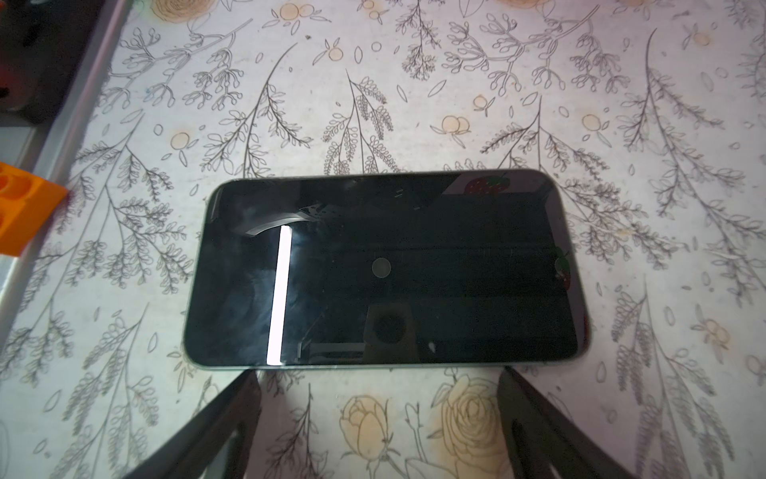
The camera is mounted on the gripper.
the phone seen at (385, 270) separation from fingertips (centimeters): 3.9
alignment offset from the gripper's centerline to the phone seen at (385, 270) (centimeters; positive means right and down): 0.4, -2.8
